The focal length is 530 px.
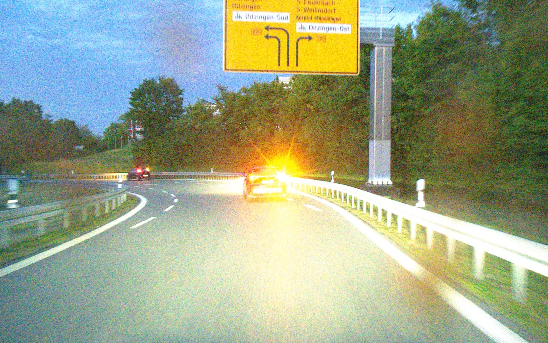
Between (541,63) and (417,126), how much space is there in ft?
32.0

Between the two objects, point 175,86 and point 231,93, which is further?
point 175,86

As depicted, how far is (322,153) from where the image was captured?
41610 millimetres

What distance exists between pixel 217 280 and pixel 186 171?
58.5 m

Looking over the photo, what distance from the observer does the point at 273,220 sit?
16.1 m

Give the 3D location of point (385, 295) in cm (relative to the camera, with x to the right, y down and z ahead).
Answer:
(137, 145, 654)

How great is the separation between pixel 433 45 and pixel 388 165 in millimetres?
5409

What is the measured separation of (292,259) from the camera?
29.8 feet

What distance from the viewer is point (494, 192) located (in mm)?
17067

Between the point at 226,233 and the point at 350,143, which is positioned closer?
the point at 226,233

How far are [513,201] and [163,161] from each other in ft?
197

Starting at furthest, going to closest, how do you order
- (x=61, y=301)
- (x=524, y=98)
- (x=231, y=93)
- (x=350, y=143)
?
(x=231, y=93) → (x=350, y=143) → (x=524, y=98) → (x=61, y=301)

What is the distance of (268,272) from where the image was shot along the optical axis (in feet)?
26.2

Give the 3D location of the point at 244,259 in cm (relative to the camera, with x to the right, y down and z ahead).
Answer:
(-49, 142, 908)

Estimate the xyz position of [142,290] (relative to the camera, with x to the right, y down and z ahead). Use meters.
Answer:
(-1.67, 1.44, 6.83)

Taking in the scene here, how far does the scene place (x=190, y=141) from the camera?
6750 centimetres

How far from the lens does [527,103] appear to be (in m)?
15.5

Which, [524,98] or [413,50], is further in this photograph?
[413,50]

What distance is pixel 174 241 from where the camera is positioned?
454 inches

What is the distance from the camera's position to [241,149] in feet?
192

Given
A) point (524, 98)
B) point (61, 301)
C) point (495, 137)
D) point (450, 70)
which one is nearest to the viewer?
point (61, 301)

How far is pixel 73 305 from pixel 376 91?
19.8 meters

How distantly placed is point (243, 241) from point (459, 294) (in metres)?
5.74
